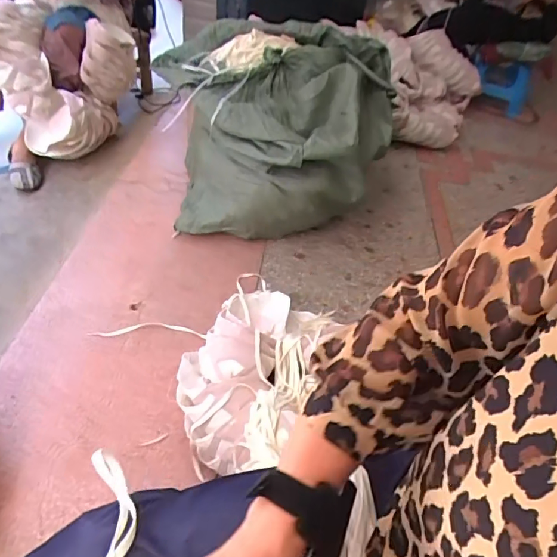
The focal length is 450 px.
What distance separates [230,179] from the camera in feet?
3.990

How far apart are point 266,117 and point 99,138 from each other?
71.7cm

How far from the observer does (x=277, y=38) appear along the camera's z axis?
1259mm

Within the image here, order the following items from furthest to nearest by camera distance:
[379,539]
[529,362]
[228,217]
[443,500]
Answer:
[228,217] → [379,539] → [443,500] → [529,362]

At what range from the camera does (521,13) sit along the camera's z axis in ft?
6.936

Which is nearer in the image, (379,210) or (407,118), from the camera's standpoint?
(379,210)

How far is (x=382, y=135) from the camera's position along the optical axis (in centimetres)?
126.7

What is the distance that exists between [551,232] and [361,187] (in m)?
1.047

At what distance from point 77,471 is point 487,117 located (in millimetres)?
2316

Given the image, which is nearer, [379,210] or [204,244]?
[204,244]

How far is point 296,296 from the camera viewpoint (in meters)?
1.233

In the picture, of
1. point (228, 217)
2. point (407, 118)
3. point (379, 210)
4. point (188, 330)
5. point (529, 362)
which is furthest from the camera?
point (407, 118)

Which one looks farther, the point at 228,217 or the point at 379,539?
the point at 228,217

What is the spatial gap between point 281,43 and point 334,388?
1190 millimetres

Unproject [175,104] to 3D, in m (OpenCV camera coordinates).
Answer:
(-0.436, -0.739, 1.910)

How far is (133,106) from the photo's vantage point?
1883 mm

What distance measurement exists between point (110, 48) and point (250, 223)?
0.727 m

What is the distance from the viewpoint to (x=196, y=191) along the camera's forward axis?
50.72 inches

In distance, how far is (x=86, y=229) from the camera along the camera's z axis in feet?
4.224

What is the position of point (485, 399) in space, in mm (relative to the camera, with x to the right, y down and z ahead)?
(117, 69, 256)

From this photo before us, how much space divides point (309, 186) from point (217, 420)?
2.139 ft

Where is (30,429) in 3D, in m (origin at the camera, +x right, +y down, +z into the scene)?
(-0.480, 0.291, 0.878)

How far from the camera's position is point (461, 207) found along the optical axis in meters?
1.658
